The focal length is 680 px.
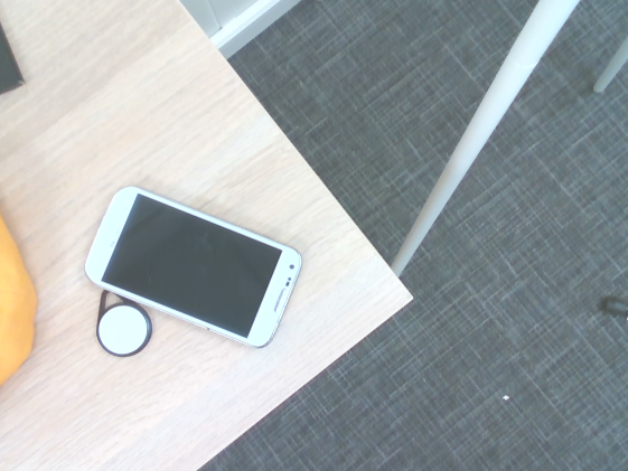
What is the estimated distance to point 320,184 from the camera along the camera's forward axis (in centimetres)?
46.7

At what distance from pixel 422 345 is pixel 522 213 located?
30.3 cm

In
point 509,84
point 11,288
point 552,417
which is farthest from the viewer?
point 552,417

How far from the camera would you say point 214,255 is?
1.492ft

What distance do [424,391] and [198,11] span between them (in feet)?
2.494

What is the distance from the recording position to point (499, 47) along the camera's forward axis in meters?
1.275

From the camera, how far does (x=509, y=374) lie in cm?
122.6

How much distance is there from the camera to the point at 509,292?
4.047 feet

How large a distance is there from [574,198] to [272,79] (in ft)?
1.970

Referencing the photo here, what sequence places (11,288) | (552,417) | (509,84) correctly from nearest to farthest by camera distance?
(11,288) < (509,84) < (552,417)

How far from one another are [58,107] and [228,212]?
131 mm

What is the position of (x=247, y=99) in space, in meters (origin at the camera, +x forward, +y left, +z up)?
(0.468, 0.045, 0.094)

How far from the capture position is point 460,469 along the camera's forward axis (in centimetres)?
121.9

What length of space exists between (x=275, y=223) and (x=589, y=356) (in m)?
0.951

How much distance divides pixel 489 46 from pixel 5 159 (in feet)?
3.351

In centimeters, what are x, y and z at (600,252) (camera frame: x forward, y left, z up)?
(123.7, -52.1, -3.0)

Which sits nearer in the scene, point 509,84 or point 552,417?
point 509,84

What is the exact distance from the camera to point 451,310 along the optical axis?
1.233m

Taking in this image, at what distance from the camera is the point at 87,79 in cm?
46.6

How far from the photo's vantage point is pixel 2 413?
459mm

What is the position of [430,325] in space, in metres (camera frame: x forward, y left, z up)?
(1.232, -0.211, -0.163)

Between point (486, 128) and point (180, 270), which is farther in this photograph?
point (486, 128)

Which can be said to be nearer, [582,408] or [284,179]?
[284,179]
